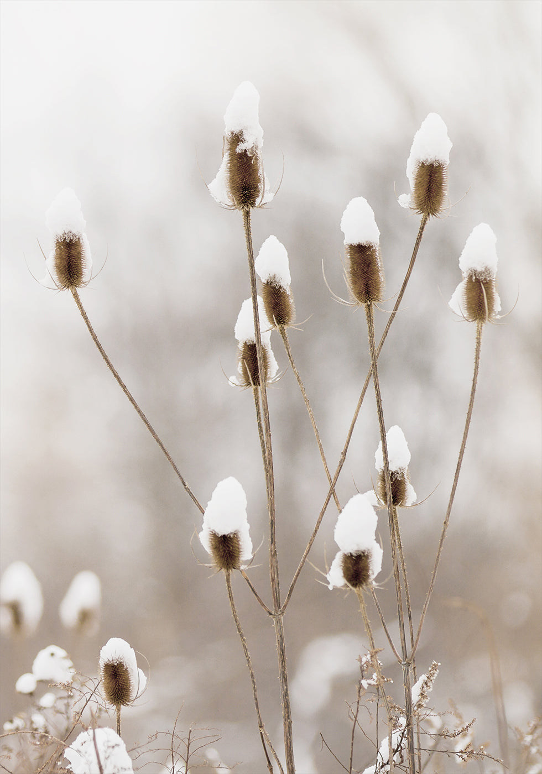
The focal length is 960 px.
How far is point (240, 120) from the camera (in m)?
0.71
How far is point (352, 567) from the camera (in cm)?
66.5
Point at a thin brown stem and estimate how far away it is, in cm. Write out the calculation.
Pixel: (454, 482)
Edge pixels: (412, 654), (481, 324)
Apparent size = sqrt((481 - 412)^2 + (654 - 324)^2) = 337 px
Physical size ≈ 26.3 cm
Depth = focal length * physical size / apparent size = 960 * 26.3 / 337 = 74.9 cm
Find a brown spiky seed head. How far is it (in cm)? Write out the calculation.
Pixel: (244, 173)
Edge pixels: (236, 131), (249, 209)
Apparent size = sqrt((249 - 236)^2 + (209 - 131)^2) = 79 px
Physical size ≈ 5.8 cm
Depth = focal length * physical size / apparent size = 960 * 5.8 / 79 = 70.5 cm
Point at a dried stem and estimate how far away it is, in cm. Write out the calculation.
Pixel: (133, 399)
Edge pixels: (71, 289), (201, 512)
Apparent size = sqrt((201 - 71)^2 + (512 - 289)^2) = 258 px
Physical size ≈ 19.5 cm
Depth = focal length * physical size / apparent size = 960 * 19.5 / 258 = 72.6 cm
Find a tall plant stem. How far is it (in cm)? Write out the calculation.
Pixel: (357, 410)
Edge pixels: (282, 608), (425, 215)
Apparent size = sqrt((425 - 282)^2 + (608 - 215)^2) = 418 px
Physical size ≈ 32.4 cm
Depth = focal length * physical size / apparent size = 960 * 32.4 / 418 = 74.4 cm
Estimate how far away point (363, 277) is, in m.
0.72
